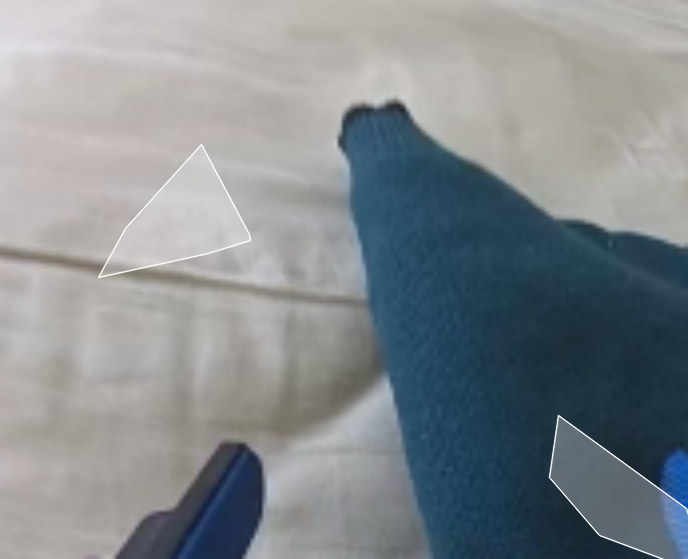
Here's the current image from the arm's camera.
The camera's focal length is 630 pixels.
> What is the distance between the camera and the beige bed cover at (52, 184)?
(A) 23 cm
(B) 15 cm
(A) 23 cm
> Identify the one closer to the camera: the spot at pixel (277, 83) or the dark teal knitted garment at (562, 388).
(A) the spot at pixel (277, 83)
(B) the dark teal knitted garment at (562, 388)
(B) the dark teal knitted garment at (562, 388)
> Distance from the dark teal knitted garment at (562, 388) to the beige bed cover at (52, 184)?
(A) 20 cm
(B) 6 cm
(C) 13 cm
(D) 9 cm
(A) 20 cm
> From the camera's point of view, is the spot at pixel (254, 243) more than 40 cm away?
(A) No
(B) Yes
(A) No
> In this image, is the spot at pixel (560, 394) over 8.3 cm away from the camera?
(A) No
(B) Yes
(B) Yes
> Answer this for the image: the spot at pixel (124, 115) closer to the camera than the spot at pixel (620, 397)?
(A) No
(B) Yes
(A) No
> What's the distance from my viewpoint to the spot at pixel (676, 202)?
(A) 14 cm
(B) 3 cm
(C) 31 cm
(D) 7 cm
(C) 31 cm
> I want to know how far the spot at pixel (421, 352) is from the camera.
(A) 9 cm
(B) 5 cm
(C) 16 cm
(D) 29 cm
(C) 16 cm
